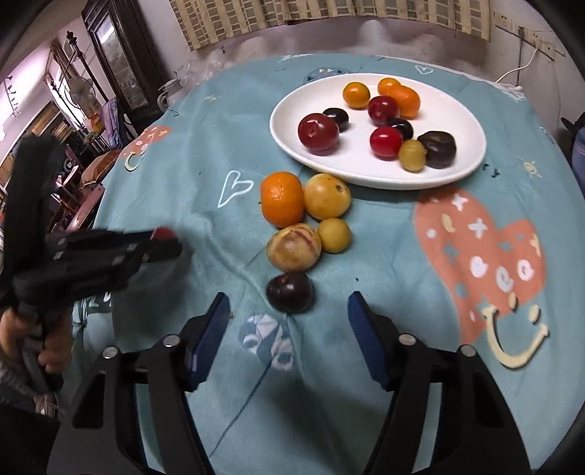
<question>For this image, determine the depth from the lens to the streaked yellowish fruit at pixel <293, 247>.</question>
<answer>About 5.8in</answer>
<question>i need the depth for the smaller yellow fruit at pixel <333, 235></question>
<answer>About 6.3in</answer>
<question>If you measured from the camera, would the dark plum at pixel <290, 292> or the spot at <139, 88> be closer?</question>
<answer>The dark plum at pixel <290, 292></answer>
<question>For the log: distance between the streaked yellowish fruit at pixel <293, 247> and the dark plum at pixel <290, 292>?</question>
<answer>About 1.2in</answer>
